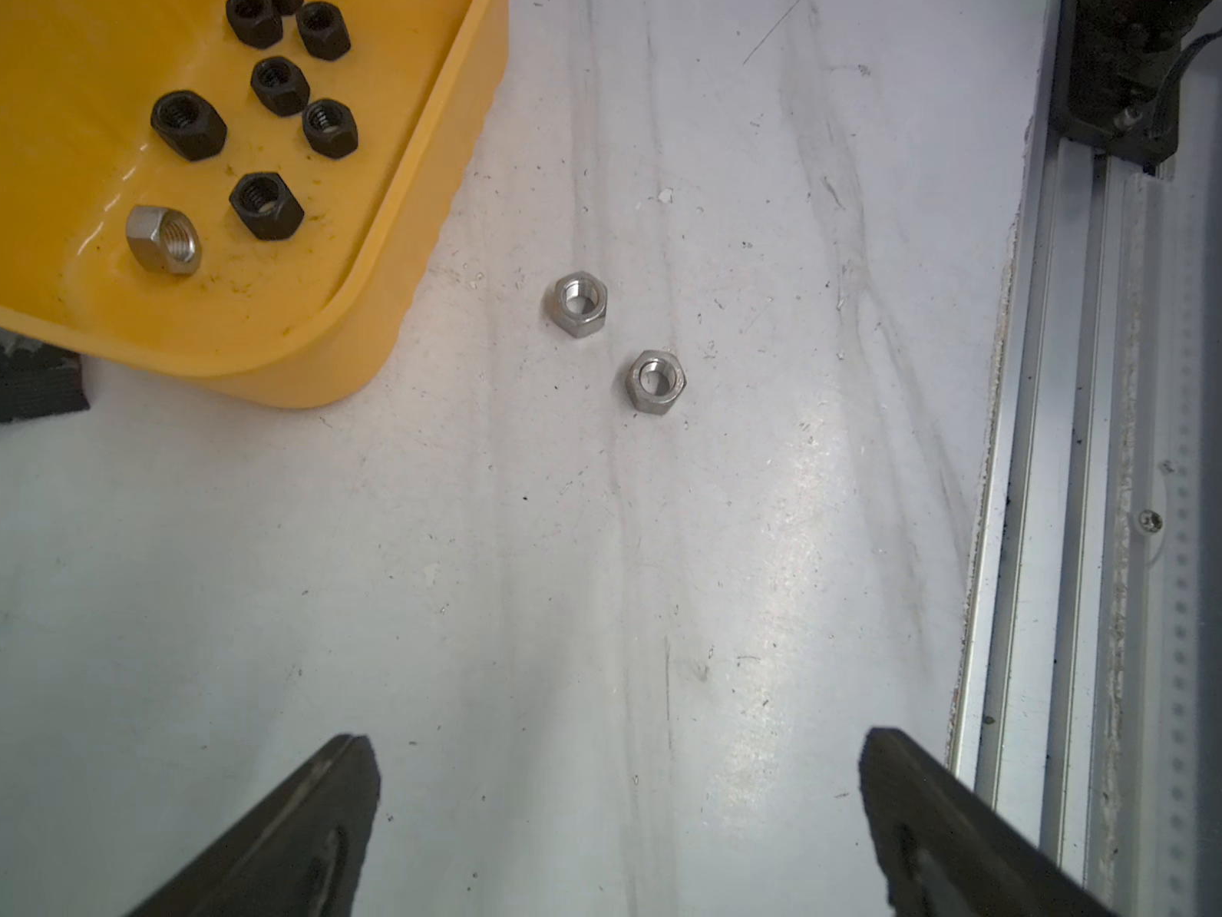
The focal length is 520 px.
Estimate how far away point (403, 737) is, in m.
0.193
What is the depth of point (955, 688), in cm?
22.1
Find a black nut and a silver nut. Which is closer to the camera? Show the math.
Black nut: pixel (186, 121), depth ≈ 22.8 cm
Silver nut: pixel (160, 230), depth ≈ 20.0 cm
Depths: 20.0 < 22.8
Closer: silver nut
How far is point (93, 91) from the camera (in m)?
0.206
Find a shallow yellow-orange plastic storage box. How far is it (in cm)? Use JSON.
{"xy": [7, 153], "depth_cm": 18.6}
